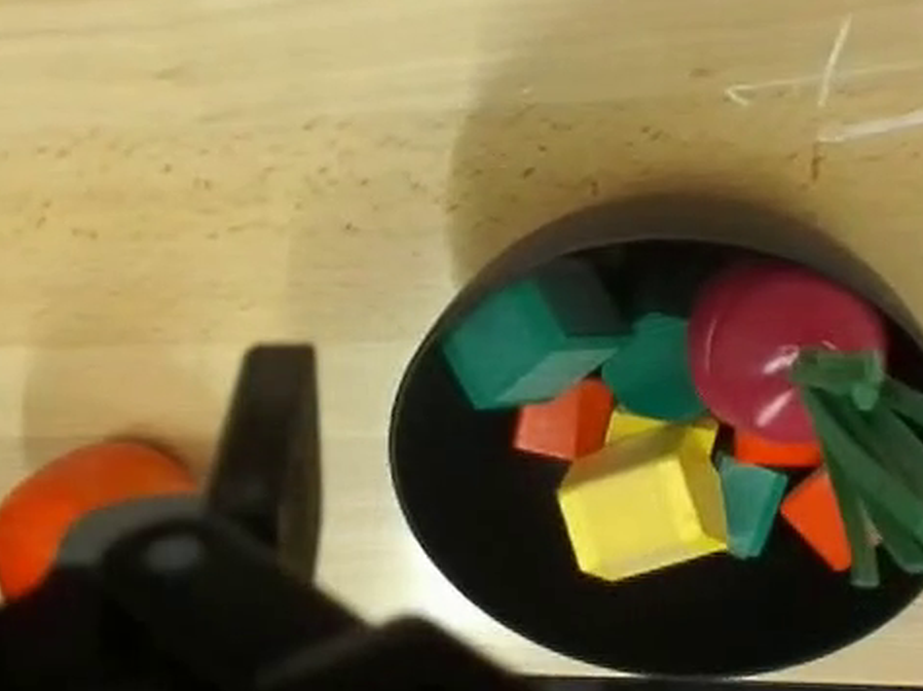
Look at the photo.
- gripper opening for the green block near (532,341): 5.1 centimeters
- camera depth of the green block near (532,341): 39.8 centimeters
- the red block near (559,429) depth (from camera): 45.1 centimeters
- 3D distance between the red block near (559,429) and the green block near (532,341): 6.1 centimeters
